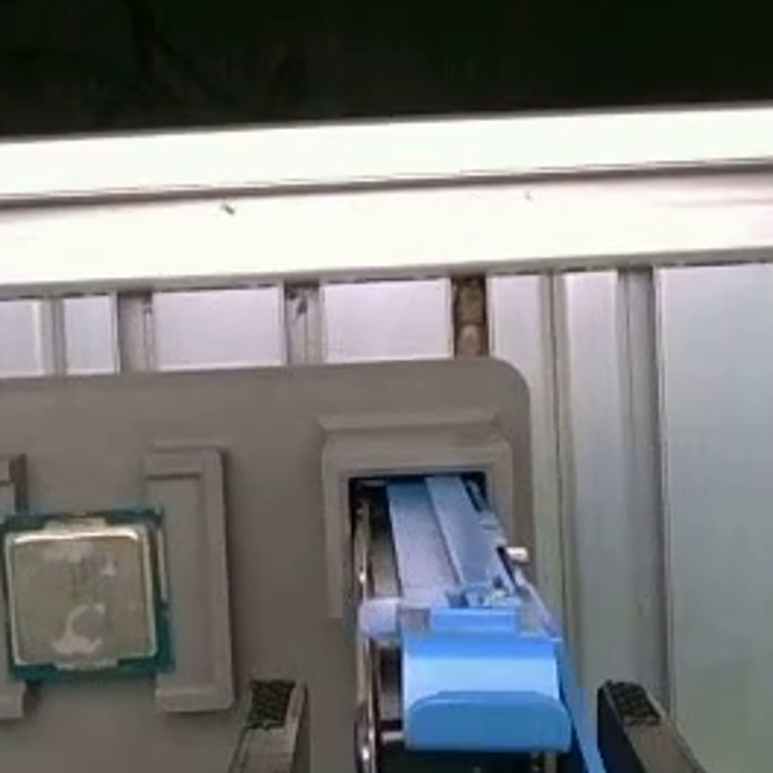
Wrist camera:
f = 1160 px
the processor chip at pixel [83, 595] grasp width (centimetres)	3.7
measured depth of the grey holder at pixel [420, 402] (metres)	0.268
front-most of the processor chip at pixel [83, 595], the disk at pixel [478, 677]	disk
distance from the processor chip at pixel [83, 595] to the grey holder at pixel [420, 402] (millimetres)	87
